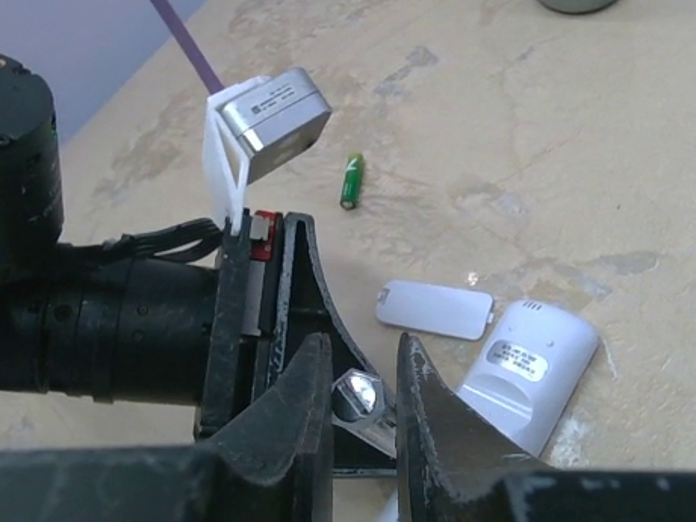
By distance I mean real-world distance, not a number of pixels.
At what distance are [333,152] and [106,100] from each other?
360mm

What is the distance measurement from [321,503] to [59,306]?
0.518ft

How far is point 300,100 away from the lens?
23.7cm

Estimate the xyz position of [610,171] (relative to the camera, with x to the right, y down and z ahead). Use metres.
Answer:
(0.144, -0.049, 0.321)

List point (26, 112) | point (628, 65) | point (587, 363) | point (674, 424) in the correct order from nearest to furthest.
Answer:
1. point (26, 112)
2. point (674, 424)
3. point (587, 363)
4. point (628, 65)

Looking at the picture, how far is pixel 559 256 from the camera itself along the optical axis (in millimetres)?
304

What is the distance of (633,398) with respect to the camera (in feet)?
0.813

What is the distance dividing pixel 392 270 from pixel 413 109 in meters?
0.138

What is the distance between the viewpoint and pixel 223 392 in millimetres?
205

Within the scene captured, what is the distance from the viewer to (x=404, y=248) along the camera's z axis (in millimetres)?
351

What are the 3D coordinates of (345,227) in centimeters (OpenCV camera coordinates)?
(-0.1, -2.1, 38.3)

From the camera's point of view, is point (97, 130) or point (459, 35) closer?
point (459, 35)

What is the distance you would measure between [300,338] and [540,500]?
19.8 cm

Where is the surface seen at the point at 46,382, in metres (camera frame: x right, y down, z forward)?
(-0.108, 0.043, 0.214)

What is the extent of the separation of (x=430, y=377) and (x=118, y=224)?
438mm

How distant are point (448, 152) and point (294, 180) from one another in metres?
0.115

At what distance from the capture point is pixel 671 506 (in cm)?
3.2

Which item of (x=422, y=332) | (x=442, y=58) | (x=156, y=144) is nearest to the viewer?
(x=422, y=332)

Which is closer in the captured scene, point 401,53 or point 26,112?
point 26,112

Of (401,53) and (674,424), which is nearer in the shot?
(674,424)

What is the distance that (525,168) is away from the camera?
34.8 centimetres

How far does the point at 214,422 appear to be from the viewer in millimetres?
202

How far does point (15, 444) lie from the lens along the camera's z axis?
1.292 feet
